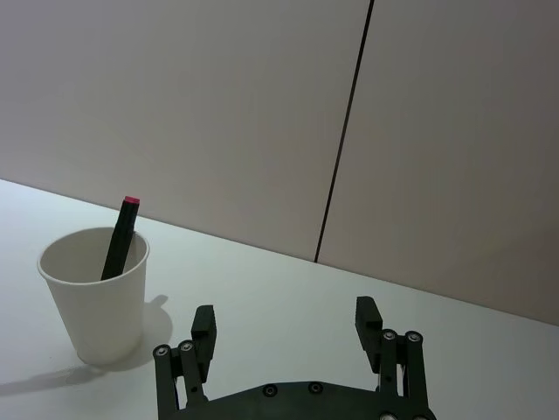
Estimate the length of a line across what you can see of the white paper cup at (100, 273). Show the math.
True span ≈ 12.8 cm
Edge pixels: (81, 231), (135, 347)
Span in pixels = √((135 - 81)² + (347 - 231)²) = 128 px
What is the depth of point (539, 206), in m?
0.399
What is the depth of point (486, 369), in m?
0.395
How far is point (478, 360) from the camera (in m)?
0.405
